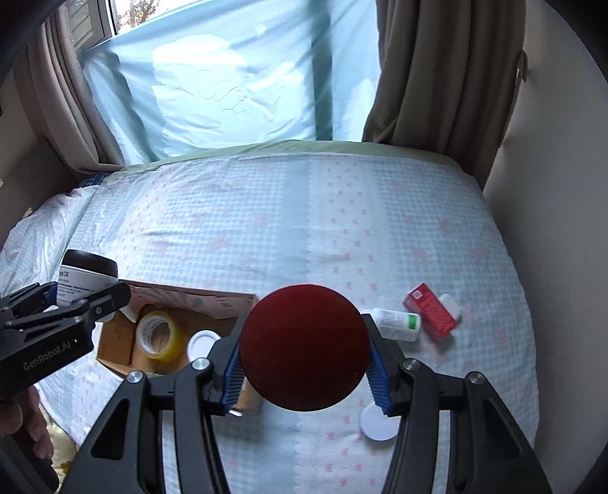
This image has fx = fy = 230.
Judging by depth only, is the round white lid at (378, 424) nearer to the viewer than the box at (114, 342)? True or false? True.
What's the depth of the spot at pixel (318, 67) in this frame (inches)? 25.0 inches.
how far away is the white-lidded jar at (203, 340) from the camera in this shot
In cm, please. 33.7 centimetres.
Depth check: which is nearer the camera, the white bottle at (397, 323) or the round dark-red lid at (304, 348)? The round dark-red lid.
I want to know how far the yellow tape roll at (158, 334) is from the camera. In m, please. 0.391 metres.
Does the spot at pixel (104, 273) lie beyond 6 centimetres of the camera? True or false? True.
